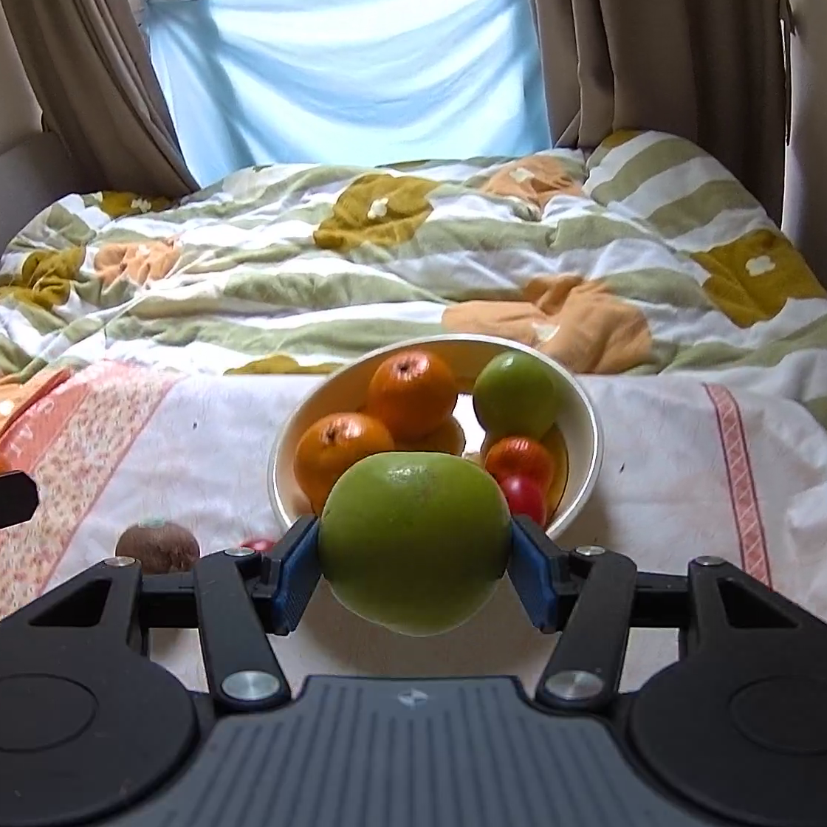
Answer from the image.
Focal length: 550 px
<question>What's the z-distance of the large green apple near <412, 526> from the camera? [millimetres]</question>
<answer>117 mm, roughly.</answer>
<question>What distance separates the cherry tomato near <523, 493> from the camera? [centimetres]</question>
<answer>About 26.9 cm.</answer>
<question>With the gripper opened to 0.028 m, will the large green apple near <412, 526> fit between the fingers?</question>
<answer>nope</answer>
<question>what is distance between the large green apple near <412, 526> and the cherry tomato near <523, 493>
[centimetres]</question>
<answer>Roughly 16.3 cm in a straight line.</answer>
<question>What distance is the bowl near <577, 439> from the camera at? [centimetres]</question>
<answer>Roughly 32.3 cm.</answer>
